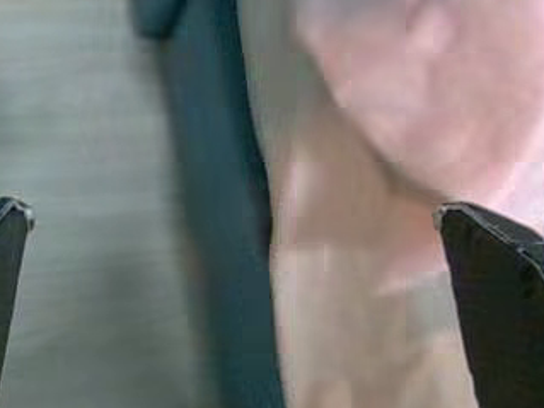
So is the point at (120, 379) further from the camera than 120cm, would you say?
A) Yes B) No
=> B
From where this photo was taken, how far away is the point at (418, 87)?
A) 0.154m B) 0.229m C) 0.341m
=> C
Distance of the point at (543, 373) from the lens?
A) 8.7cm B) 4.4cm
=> A
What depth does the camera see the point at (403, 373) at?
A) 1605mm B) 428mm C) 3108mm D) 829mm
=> B
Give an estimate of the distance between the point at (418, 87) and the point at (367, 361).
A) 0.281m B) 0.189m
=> B
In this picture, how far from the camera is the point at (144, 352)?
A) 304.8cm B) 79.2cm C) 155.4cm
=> B
